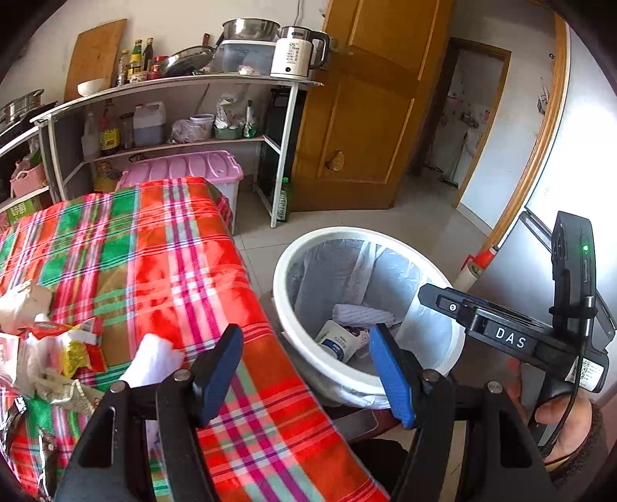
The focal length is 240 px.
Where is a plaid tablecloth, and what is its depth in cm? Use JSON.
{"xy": [154, 263], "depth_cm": 22.4}
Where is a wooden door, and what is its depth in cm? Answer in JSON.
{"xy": [370, 108], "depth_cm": 101.3}
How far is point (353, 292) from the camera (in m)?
0.39
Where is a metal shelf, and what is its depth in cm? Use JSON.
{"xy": [174, 83], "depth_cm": 57.4}
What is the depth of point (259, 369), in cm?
17.3
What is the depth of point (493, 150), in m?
1.53
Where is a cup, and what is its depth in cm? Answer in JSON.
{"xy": [338, 342], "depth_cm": 30.8}
